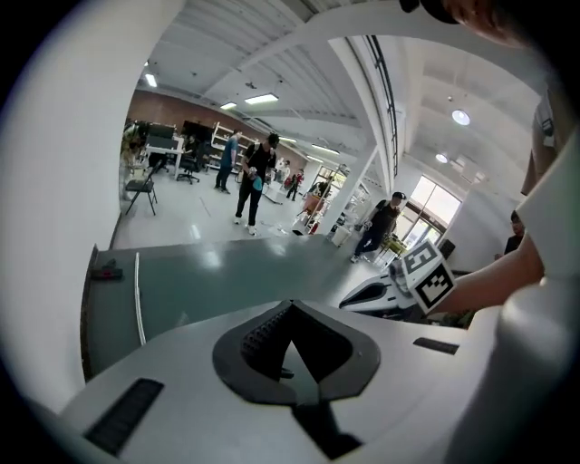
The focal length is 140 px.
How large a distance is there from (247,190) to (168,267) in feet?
5.565

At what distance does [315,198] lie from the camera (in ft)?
13.874

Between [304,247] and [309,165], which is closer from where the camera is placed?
[304,247]

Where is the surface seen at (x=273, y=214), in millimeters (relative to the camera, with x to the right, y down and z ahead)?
(-468, -538, 3789)

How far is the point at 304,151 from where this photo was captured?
18.270 ft

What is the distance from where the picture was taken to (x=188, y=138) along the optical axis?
3.927 metres

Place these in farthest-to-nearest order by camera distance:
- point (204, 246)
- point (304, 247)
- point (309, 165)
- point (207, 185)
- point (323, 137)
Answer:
1. point (309, 165)
2. point (323, 137)
3. point (207, 185)
4. point (304, 247)
5. point (204, 246)

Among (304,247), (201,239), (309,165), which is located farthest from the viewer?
(309,165)

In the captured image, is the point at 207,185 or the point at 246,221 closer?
the point at 246,221

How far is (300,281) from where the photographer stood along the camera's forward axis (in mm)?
1491

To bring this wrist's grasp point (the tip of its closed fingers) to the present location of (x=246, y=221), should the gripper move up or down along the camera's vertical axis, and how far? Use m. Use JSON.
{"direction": "up", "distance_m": 0.304}

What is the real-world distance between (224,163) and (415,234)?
8377 mm

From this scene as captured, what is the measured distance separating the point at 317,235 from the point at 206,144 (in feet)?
13.515

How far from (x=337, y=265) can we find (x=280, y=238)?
1.069m

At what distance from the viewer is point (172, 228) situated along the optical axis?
5.252 feet

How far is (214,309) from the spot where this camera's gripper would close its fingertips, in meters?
0.999

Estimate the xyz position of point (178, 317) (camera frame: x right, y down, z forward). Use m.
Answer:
(-0.693, 0.527, 0.636)

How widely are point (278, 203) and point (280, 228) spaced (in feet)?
6.629

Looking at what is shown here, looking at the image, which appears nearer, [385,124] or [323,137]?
[385,124]

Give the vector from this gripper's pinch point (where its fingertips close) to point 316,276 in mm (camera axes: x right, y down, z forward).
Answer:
(336, 505, 1591)

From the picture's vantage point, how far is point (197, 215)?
2157 millimetres

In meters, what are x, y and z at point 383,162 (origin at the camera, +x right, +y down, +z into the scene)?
(2.634, -1.995, 3.161)

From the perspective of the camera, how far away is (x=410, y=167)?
17.579 feet

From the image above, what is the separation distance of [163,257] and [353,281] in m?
2.434

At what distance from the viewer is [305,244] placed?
7.871 ft

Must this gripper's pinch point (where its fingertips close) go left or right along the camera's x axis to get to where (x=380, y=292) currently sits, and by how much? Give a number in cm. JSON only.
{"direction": "right", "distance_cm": 15.6}

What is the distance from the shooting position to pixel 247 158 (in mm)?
1947
